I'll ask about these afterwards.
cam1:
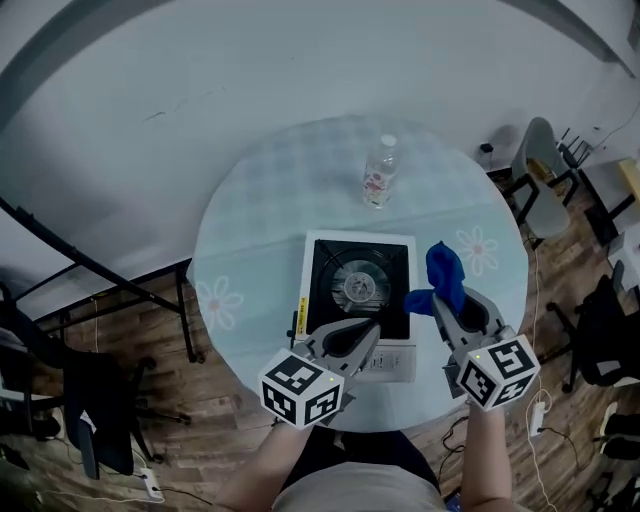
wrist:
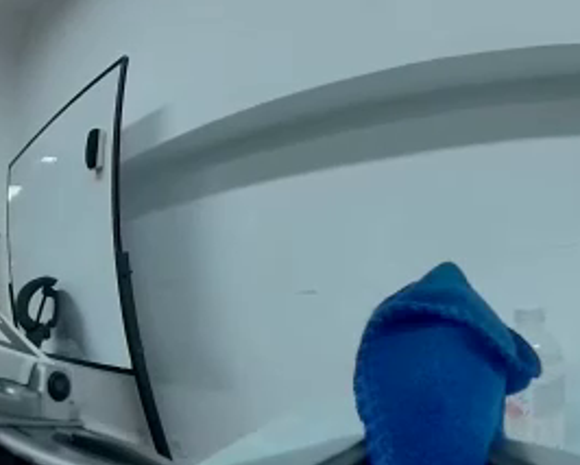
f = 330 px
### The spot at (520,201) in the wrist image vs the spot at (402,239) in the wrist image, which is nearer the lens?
The spot at (520,201) in the wrist image

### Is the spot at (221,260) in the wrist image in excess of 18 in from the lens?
Yes

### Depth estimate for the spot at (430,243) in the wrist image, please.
About 29.8 in

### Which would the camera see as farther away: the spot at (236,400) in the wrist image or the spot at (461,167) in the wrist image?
The spot at (236,400) in the wrist image

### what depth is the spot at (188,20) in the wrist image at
About 42.3 in

